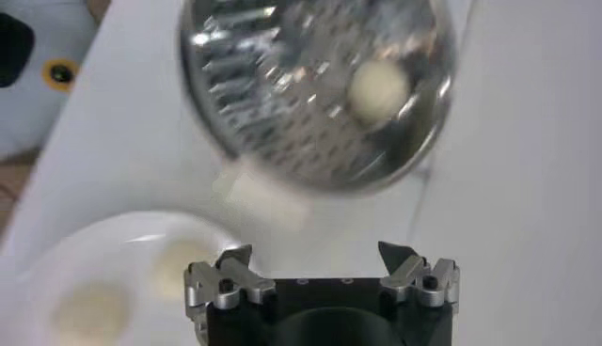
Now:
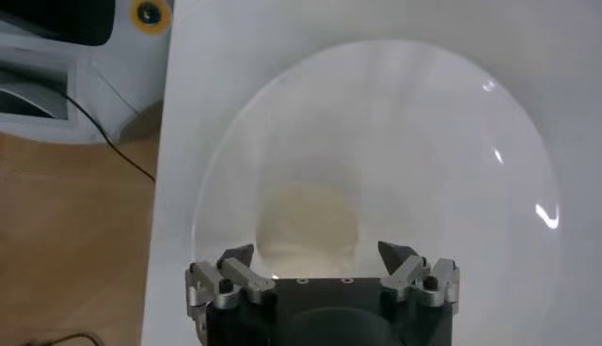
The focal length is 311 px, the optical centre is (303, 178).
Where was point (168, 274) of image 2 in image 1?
out of view
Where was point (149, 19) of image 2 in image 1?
[60, 79]
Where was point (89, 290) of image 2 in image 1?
out of view
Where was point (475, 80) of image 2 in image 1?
[225, 239]
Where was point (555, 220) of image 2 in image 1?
hidden
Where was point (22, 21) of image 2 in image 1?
out of view
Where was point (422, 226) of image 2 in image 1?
[177, 320]
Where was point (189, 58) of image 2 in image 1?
[39, 196]
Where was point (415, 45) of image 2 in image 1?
[188, 216]
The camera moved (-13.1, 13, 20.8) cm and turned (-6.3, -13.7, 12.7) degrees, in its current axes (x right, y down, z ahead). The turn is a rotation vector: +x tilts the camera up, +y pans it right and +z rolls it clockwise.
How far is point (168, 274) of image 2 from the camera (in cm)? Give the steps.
In image 1: out of view, so can't triangulate
Depth by eye: about 24.1 cm
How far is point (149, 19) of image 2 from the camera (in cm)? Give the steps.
In image 1: (60, 79)
Lens distortion: small
With the camera's turn undone = (60, 79) rotated by (6.3, 13.7, -12.7) degrees = (141, 100)
Shift in y = 100 - 19 = 81 px
Pixels from centre = 100 - 178 = -78 px
Depth = (focal length * move down - pixels from centre * move ahead) / shift = (311 * 13 - (-78) * 20.8) / 81 = (4043 - (-1622.4)) / 81 = 5665.4 / 81 = 69.9 cm
